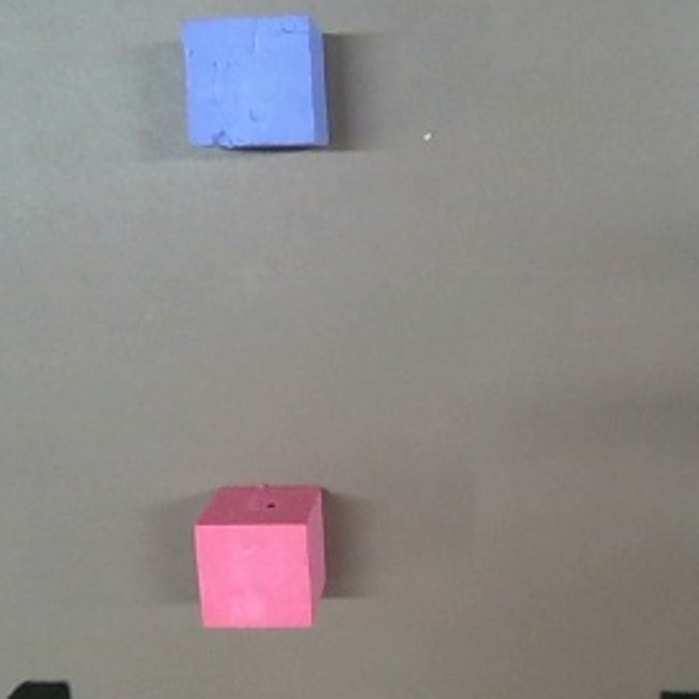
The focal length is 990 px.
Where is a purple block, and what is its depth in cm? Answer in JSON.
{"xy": [253, 67], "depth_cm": 46.9}
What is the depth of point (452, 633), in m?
0.591
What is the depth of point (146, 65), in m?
0.524
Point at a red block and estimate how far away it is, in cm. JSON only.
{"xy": [258, 534], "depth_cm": 51.8}
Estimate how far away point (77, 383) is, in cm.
56.2
